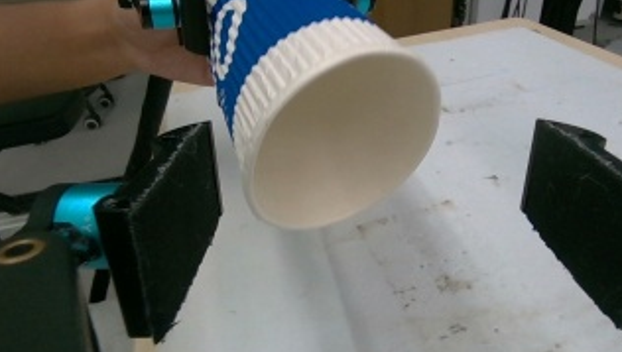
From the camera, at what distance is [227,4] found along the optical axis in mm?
153

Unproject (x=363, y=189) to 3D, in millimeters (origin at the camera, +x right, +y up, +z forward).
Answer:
(19, -5, 156)

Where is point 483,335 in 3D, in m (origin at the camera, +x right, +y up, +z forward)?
(0.093, -0.086, 0.225)

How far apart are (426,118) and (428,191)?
196mm

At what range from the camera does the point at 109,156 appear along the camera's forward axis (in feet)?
5.697

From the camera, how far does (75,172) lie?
1661 millimetres

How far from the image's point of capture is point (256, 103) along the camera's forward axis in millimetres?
121

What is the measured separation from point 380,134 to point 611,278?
3.20 inches

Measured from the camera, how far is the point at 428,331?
23.2 cm

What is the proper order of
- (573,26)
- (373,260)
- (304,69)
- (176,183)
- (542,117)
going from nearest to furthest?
1. (176,183)
2. (304,69)
3. (373,260)
4. (542,117)
5. (573,26)

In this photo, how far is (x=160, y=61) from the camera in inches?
12.16

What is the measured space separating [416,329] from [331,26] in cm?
17.8

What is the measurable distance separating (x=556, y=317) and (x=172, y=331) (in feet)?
0.714

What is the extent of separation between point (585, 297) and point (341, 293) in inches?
5.54

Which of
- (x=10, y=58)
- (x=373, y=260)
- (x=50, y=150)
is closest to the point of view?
(x=373, y=260)

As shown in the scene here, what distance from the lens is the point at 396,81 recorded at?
0.414 feet

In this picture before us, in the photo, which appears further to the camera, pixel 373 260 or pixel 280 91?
pixel 373 260

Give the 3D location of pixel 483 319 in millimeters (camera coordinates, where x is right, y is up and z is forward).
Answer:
(96, -80, 233)

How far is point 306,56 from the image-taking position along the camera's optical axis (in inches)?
4.58

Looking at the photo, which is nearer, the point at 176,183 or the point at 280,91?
the point at 176,183

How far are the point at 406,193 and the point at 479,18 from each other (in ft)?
6.038

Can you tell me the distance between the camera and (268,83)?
0.120 meters

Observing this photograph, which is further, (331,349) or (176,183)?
(331,349)
